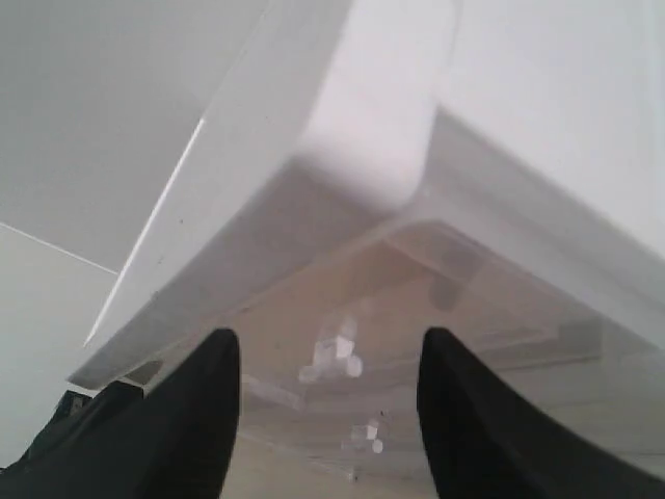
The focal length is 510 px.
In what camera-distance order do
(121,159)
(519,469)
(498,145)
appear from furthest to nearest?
(121,159)
(498,145)
(519,469)

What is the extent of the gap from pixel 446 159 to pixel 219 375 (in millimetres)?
63

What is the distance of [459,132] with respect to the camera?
0.304ft

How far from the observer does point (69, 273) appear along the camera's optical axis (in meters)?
0.929

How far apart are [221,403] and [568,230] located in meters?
0.081

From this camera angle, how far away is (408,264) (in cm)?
11.4

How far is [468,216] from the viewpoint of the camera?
0.098 metres

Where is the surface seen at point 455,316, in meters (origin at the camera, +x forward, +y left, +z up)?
(0.131, -0.032, -0.022)

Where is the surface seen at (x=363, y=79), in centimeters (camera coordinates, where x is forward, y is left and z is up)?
(8.4, -0.5, 2.5)

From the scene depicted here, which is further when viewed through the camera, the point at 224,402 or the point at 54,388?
the point at 54,388

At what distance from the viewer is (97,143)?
53.4 centimetres

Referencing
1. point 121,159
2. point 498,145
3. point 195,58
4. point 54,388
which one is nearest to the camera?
point 498,145

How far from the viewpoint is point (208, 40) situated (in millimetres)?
376

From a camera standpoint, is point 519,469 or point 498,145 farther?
point 498,145

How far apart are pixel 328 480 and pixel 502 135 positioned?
16.62 inches

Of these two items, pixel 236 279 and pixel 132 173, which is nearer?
pixel 236 279

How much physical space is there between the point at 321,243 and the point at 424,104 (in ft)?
0.101

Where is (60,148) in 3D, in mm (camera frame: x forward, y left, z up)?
(560, 293, 87)

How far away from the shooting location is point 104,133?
1.693 ft

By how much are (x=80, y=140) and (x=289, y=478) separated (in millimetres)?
403

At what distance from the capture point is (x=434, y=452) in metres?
0.105

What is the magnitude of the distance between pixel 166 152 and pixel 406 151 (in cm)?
47.3

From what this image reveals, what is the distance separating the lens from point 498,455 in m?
0.073
